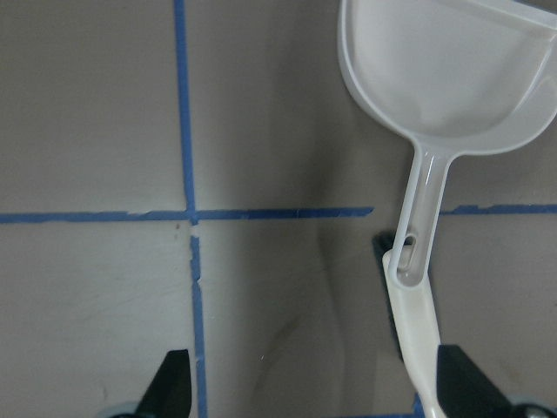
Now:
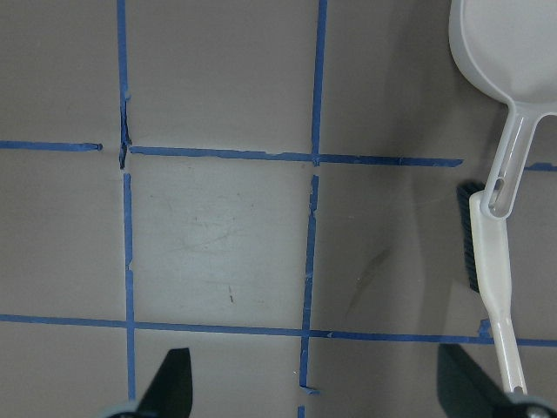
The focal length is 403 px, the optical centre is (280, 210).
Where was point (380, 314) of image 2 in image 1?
[292, 399]
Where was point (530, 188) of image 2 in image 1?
[456, 235]
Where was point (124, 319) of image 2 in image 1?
out of view
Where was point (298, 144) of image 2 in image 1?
[169, 200]
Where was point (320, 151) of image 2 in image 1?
[197, 207]
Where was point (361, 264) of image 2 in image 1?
[262, 340]
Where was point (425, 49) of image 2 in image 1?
[315, 76]
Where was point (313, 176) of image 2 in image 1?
[192, 237]
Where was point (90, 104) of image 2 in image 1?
out of view
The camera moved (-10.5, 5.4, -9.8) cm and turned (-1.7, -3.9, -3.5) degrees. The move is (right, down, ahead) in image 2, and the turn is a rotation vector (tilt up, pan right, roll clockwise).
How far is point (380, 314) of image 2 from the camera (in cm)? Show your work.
Match in image 1: (292, 399)
Lens distortion: small
Corrected for the turn = (292, 399) rotated by (1.7, 3.9, 3.5) degrees = (308, 386)
Disparity in x = 308 - 380 = -72 px
Pixels from centre = 308 - 280 = 28 px
Depth = (focal length * move right - pixels from centre * move ahead) / disparity = (403 * (-10.5) - 28 * (-9.8)) / (-72) = (-4231.5 - (-274.4)) / (-72) = -3957.1 / (-72) = 55.0 cm
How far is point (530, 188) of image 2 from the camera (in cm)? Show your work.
Match in image 1: (456, 235)
Lens distortion: small
Corrected for the turn = (456, 235) rotated by (1.7, 3.9, 3.5) degrees = (488, 236)
Disparity in y = 236 - 188 = 48 px
Pixels from centre = 236 - 210 = 26 px
Depth = (focal length * move down - pixels from centre * move ahead) / disparity = (403 * 5.4 - 26 * (-9.8)) / 48 = (2176.2 - (-254.8)) / 48 = 2431 / 48 = 50.6 cm
